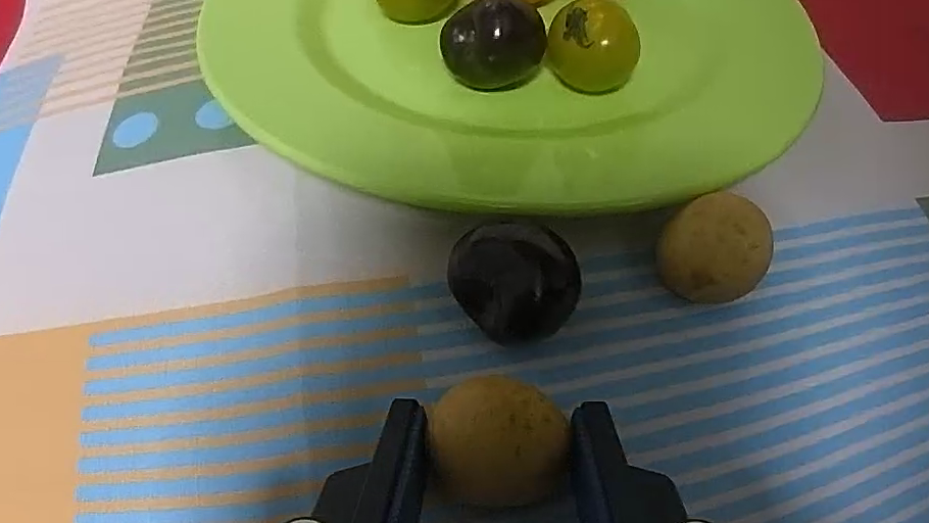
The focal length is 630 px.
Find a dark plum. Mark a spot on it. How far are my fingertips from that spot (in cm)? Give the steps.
Where the fingertips would meet: pixel (497, 423), depth ≈ 13.1 cm
Dark plum: pixel (514, 279), depth ≈ 12.8 cm
Forward = object depth − fingertip depth = 12.8 − 13.1 = -0.3 cm
Right of the fingertips ≈ 0.3 cm
Down from the fingertips ≈ -3.1 cm
Straight-line distance = √(forward² + right² + down²) = √((-0.3)² + 0.3² + (-3.1)²) = 3.1 cm
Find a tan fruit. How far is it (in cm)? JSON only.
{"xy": [499, 454], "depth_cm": 10.2}
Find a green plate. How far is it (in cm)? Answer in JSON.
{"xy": [402, 138], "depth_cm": 16.1}
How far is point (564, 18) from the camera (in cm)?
17.6
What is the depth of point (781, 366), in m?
0.141
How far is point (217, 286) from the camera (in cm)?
14.7
